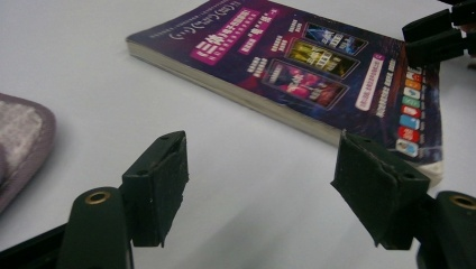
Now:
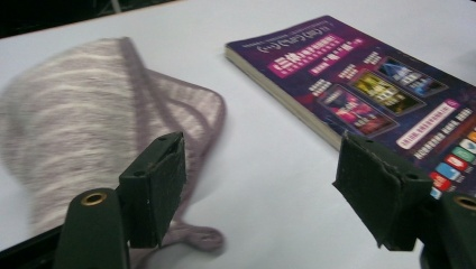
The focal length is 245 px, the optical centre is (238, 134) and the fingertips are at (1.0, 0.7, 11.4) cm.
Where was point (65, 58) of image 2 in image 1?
out of view
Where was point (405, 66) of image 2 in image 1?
[327, 29]
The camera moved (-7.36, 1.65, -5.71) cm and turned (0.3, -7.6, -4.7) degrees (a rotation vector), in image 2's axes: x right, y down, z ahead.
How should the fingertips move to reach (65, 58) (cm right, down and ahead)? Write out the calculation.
Same point in image 1: out of view, so can't triangulate
Depth by eye ≈ 14.7 cm
Right of the camera = (x - centre x) × depth / focal length = (65 - 238) × 14.7 / 245 = -10.4 cm
Down from the camera = (y - centre y) × depth / focal length = (58 - 134) × 14.7 / 245 = -4.6 cm
From the fingertips = (right, down, depth) - fingertips = (-10.4, -4.6, 14.7) - (1.0, 0.7, 11.4) = (-11.4, -5.3, 3.3) cm
Between the fingers? no
